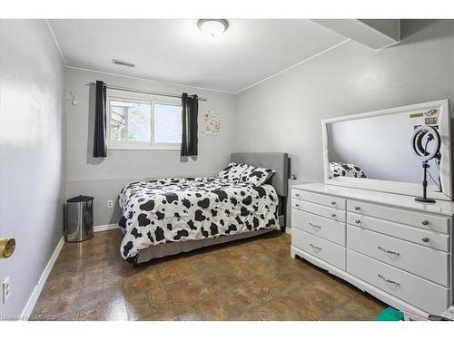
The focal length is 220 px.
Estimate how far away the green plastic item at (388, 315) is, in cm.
107.5
